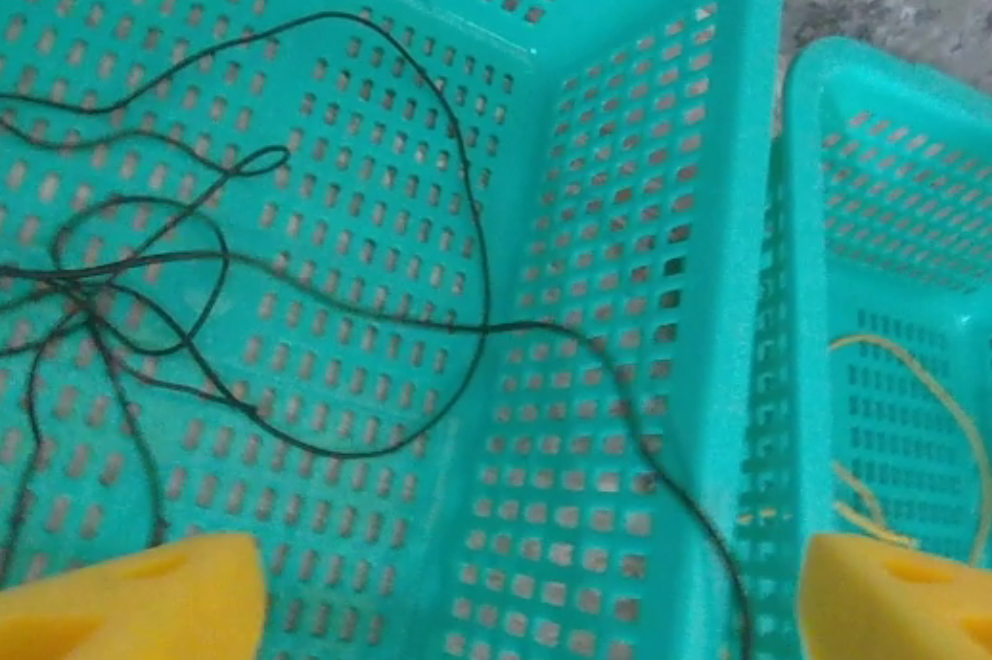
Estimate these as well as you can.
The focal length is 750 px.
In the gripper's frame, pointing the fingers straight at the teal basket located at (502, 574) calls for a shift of 0.7 centimetres to the left and 10.3 centimetres down.
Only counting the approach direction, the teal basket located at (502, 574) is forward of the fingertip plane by 10.0 centimetres.
